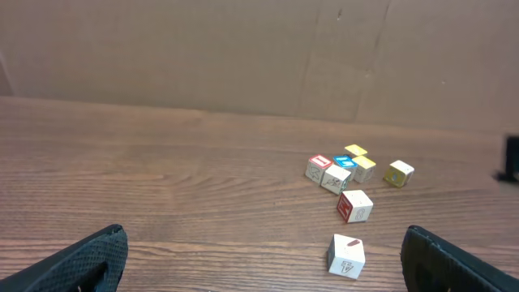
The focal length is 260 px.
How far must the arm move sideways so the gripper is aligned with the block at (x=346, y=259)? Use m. 0.086 to the right
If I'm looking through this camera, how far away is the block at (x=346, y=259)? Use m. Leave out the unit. 0.263
